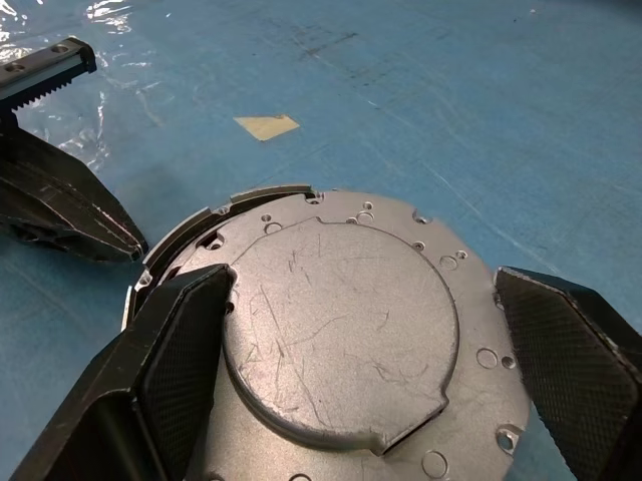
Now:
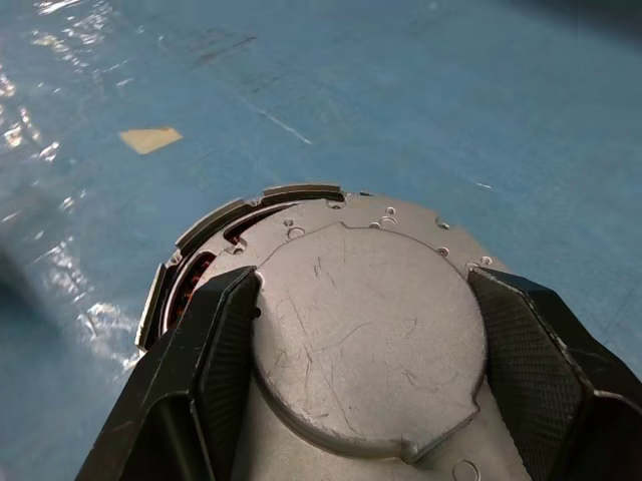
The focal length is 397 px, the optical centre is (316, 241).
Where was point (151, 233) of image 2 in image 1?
hidden
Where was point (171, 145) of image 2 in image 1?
[289, 133]
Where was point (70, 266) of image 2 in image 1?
hidden
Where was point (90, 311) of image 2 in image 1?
hidden
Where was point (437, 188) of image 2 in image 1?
[569, 187]
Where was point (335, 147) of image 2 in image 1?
[456, 143]
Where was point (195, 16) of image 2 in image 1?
[292, 13]
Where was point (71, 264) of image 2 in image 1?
hidden
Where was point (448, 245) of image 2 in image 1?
moved
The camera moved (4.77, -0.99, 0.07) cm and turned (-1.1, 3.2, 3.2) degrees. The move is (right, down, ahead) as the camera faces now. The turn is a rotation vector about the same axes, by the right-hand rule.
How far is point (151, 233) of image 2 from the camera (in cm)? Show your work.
Match in image 1: hidden, so can't triangulate
Depth ≈ 17.5 cm
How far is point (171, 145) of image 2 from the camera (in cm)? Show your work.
Match in image 1: (289, 133)
Lens distortion: small
Without the rotation = (289, 133) rotated by (1.1, -3.2, -3.2) degrees = (260, 126)
Disparity in x = 260 − 171 = 89 px
Pixels from centre = 260 − 316 = -56 px
Depth = (focal length × move right − pixels from centre × move ahead) ÷ disparity = (397 × 4.77 − (-56) × 0.07) ÷ 89 = (1893.69 − (-3.92)) ÷ 89 = 1897.61 ÷ 89 = 21.3 cm
